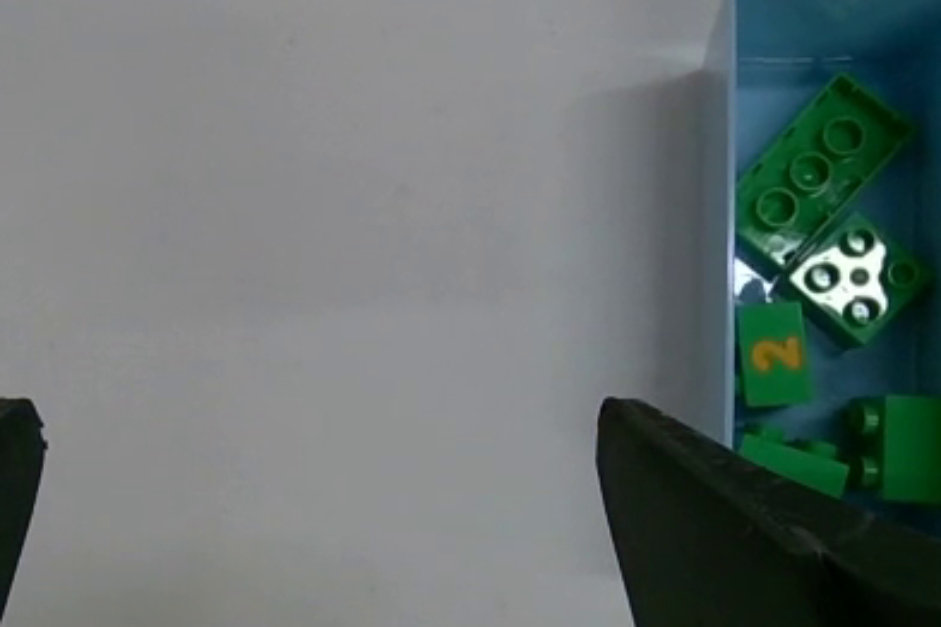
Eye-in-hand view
Query: Is the green brick @ (x=846, y=135) on the left or right of the gripper as seen in the photo?
A. left
B. right
Result: B.
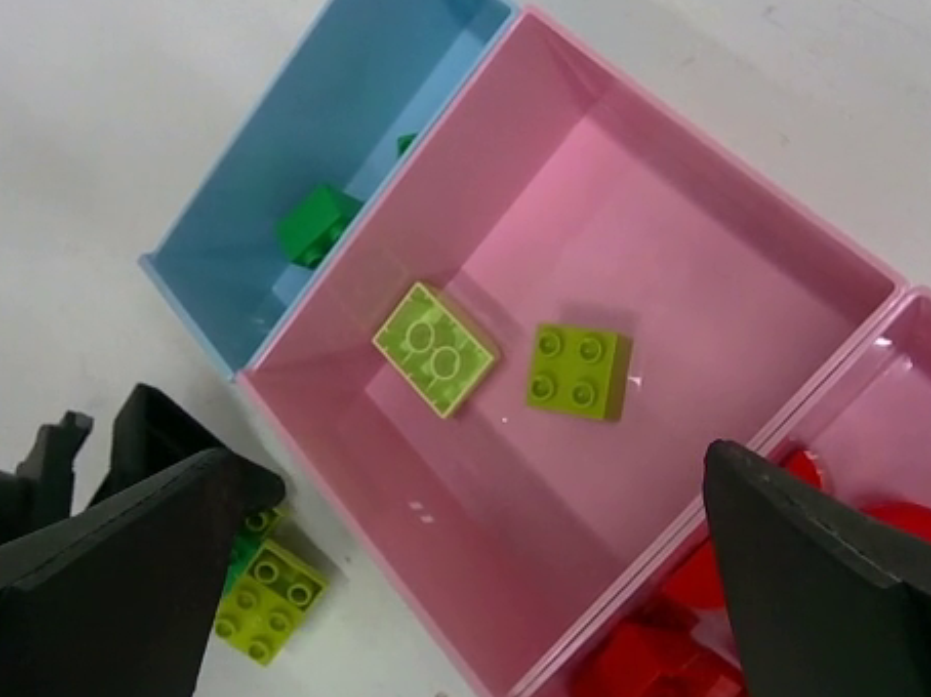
Query: Is the yellow-green lego @ (x=433, y=343) on the left or right of the gripper as seen in the photo?
A. left
B. right
Result: A.
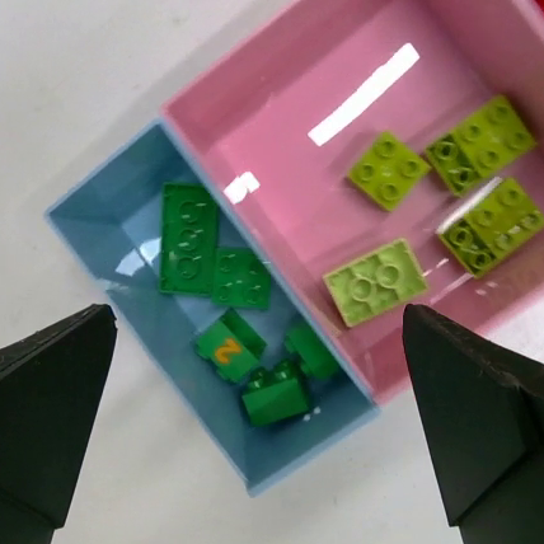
Query: Is the green brick @ (x=385, y=278) on the left or right of the gripper as seen in the photo?
A. left
B. right
Result: B.
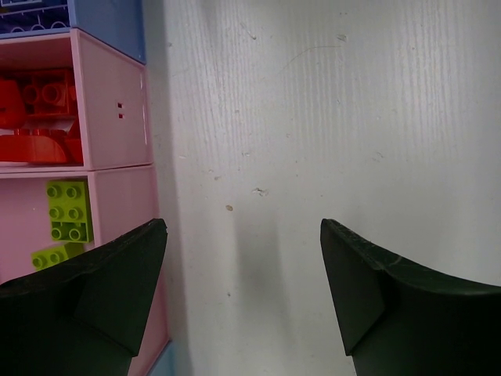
Query: Is the green brick @ (x=44, y=258) on the left or right of the gripper as seen in the photo?
A. left
B. right
Result: A.
